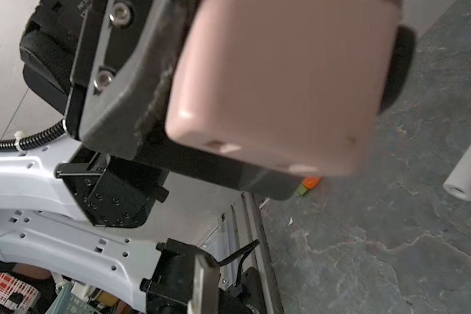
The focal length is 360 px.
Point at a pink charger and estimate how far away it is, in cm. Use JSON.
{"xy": [280, 75], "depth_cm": 6.6}
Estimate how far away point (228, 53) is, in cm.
6.3
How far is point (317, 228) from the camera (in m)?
0.46
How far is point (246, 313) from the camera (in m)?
0.43
